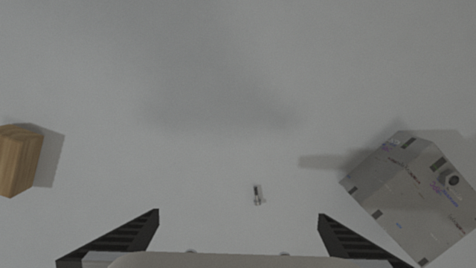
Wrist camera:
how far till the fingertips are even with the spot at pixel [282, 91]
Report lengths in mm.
Around 107 millimetres
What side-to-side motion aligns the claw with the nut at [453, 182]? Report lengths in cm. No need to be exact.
Right: 17 centimetres
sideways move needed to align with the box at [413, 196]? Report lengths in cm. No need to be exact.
Right: 14 centimetres
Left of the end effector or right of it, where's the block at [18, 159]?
Left
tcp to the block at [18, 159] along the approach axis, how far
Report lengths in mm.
Around 75 millimetres
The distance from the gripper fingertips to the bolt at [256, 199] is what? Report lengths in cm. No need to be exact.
Around 11 centimetres
